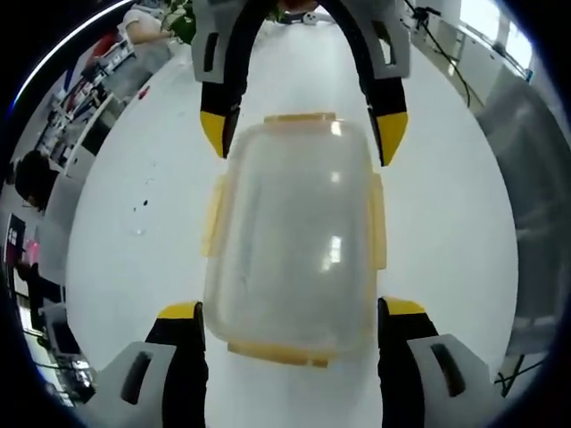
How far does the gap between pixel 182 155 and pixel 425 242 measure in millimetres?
355

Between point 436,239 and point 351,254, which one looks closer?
point 351,254

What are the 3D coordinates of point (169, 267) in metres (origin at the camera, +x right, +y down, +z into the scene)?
(-0.154, 0.067, 0.200)

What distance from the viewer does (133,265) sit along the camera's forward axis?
0.214 metres

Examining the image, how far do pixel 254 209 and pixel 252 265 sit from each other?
45mm

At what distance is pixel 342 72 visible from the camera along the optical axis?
269 millimetres

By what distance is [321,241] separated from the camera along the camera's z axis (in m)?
0.136

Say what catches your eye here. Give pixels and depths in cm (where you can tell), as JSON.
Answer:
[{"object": "white tabletop", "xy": [134, 205], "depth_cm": 25.4}, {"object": "clear plastic container", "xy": [294, 239]}]

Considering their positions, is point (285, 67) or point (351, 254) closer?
point (351, 254)

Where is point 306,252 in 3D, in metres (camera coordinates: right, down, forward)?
(0.012, 0.027, 0.134)

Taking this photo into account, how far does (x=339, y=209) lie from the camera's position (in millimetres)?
143

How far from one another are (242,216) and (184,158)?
0.189m

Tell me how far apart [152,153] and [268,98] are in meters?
0.251

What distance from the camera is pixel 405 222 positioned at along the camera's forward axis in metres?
0.169

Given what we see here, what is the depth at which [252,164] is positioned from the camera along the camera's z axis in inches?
6.77

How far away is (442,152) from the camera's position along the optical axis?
0.605ft

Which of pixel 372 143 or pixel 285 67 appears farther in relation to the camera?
pixel 285 67

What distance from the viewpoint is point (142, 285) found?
0.199 meters
